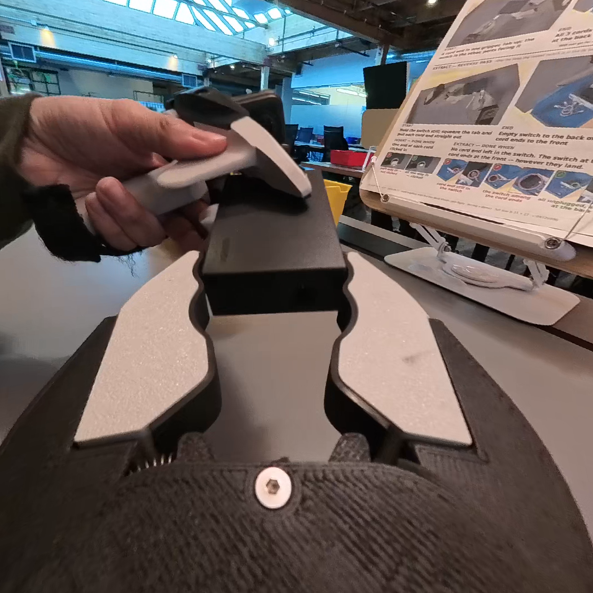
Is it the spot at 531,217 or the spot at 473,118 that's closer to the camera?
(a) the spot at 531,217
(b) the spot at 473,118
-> a
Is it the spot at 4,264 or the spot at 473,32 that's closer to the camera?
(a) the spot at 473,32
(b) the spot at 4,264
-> b
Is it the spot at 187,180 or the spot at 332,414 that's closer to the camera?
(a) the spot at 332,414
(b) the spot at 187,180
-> a
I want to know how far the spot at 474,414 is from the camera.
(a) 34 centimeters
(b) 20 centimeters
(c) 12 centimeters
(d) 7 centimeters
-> d
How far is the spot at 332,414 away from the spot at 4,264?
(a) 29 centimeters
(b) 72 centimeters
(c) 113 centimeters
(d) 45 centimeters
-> d
